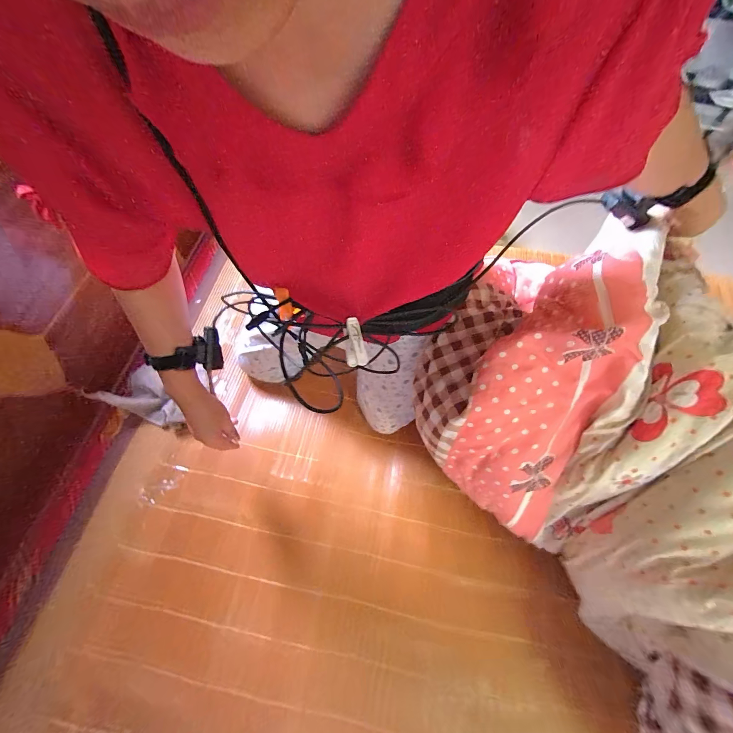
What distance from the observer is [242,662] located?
574 mm

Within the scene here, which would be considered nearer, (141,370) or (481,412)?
(481,412)

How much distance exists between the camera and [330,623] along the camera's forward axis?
611 mm

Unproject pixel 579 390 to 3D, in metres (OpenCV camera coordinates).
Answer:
(0.275, 0.031, 0.417)

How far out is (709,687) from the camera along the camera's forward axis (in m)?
0.36

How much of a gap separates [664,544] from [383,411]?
455 mm

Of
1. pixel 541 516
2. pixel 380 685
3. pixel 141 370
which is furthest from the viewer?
pixel 141 370

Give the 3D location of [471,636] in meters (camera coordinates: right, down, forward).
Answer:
(0.192, 0.496, 0.592)

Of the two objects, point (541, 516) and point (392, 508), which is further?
point (392, 508)

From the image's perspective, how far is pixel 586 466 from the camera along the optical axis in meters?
0.44

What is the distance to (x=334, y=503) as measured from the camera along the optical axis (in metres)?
0.71

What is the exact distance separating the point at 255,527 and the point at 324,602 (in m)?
0.20

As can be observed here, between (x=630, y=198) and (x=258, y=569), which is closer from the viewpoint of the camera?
(x=630, y=198)

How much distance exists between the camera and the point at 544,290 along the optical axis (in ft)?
1.64

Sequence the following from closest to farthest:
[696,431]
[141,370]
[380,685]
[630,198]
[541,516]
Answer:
[696,431], [630,198], [541,516], [380,685], [141,370]

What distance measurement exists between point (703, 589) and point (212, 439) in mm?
661

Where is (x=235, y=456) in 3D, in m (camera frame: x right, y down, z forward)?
(-0.295, 0.202, 0.727)

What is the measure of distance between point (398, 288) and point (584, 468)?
351 millimetres

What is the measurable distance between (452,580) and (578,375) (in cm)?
47.5

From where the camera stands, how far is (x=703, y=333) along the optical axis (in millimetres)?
393

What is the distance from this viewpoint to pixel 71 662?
1.789ft

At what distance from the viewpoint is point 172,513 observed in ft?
2.19

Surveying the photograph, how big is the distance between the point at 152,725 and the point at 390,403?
66.2 cm
